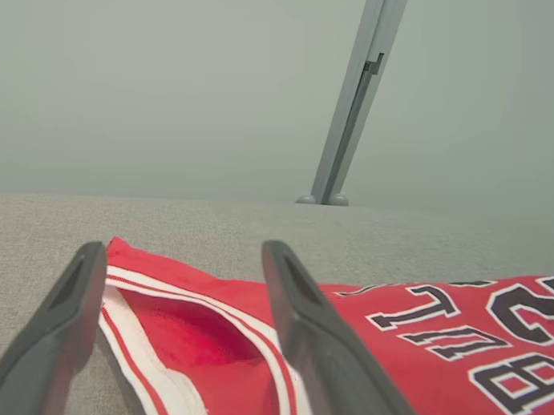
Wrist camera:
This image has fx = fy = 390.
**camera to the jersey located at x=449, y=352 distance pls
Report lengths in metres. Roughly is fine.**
0.21 metres

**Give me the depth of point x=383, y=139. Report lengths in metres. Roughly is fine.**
0.80 metres

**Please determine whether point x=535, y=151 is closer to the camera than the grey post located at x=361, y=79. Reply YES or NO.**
NO

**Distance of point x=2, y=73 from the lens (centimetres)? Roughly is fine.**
53 centimetres

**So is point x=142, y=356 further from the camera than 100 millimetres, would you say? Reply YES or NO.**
YES

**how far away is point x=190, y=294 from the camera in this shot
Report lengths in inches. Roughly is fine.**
8 inches

